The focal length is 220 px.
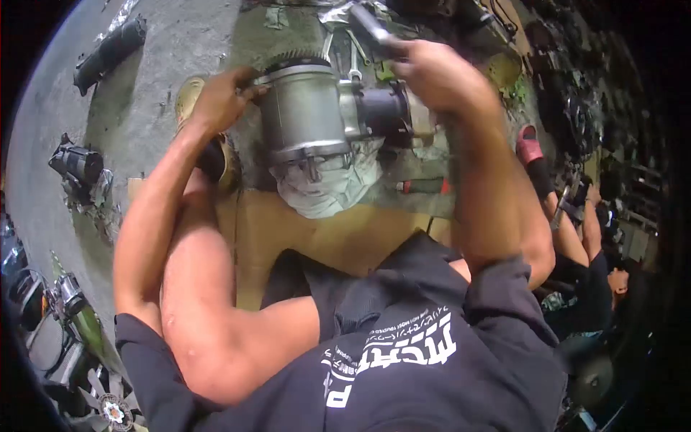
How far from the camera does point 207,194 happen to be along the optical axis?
0.32 m

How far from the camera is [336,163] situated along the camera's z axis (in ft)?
1.40

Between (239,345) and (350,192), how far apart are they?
1.148ft

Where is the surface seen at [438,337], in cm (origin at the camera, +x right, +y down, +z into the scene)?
(12.2, 13.9, 22.1)

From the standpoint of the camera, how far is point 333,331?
34.2 centimetres

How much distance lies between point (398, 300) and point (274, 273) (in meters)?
0.25

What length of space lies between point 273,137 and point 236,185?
0.19 meters

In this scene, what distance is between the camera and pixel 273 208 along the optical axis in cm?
49.8

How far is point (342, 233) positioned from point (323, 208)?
79mm

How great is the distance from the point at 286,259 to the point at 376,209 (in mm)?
235

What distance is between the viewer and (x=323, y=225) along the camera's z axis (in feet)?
1.69

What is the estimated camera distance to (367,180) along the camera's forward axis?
18.28 inches

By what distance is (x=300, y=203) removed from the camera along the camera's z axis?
48.5 centimetres

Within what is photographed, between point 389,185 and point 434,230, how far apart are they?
177 mm

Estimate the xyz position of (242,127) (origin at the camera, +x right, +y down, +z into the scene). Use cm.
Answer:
(-21.6, -21.5, 44.0)

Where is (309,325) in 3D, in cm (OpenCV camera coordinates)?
(-4.3, 16.0, 31.6)

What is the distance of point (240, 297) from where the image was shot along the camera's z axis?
0.54 metres

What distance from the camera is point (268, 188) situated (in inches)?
19.02
